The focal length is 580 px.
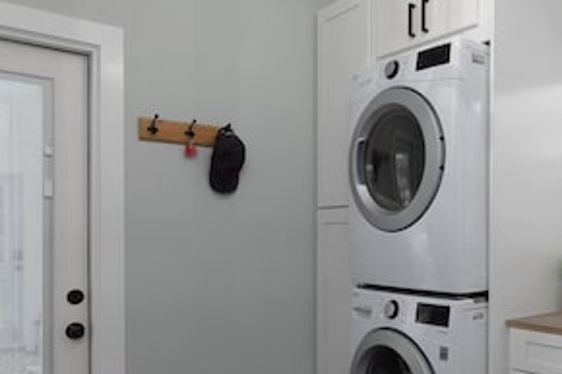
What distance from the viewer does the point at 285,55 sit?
308 cm

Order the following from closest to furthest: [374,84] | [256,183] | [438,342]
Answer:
[438,342], [374,84], [256,183]

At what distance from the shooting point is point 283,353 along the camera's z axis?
2.95 metres

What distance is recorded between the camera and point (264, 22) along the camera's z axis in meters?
3.03

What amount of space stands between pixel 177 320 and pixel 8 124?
39.8 inches

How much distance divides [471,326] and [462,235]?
34cm

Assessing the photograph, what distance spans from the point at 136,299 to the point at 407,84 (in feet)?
4.77

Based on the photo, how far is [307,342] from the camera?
3.03 m

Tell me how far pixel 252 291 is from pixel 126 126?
0.93 metres

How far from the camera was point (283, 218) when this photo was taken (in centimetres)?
300

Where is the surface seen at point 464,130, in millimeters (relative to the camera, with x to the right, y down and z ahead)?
(662, -206, 2032)

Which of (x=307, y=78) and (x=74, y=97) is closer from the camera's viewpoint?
(x=74, y=97)

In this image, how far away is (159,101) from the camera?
2.75 m

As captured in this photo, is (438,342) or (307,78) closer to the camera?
(438,342)

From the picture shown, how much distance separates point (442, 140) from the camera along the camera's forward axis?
2054 mm

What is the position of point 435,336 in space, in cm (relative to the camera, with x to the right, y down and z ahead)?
(56, 55, 204)

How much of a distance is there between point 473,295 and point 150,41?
1753mm

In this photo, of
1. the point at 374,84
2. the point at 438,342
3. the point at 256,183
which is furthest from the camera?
the point at 256,183

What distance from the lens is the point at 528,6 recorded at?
2211 mm

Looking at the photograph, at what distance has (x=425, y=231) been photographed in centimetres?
210

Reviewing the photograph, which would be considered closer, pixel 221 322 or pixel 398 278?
pixel 398 278

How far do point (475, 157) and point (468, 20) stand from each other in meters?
0.56

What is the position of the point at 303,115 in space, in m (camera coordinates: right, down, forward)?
(0.13, -0.37, 3.10)
